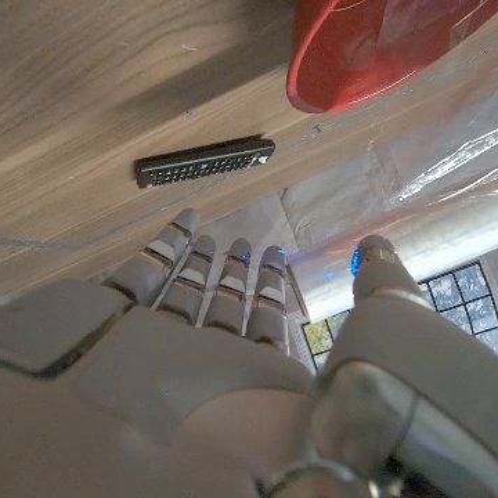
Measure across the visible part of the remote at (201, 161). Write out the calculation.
Physical size ≈ 16.8 cm
Edge pixels: (134, 175), (274, 147)
Apparent size = √((274 − 134)² + (175 − 147)²) = 143 px
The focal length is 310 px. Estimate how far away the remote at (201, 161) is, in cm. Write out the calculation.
Distance = focal length × physical size ÷ apparent size = 310 × 16.8 ÷ 143 = 36.4 cm
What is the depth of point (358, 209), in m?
0.701
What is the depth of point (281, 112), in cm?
35.2
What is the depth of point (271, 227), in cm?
72.6
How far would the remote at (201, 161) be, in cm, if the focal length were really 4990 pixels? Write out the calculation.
Distance = focal length × physical size ÷ apparent size = 4990 × 16.8 ÷ 143 = 586.2 cm
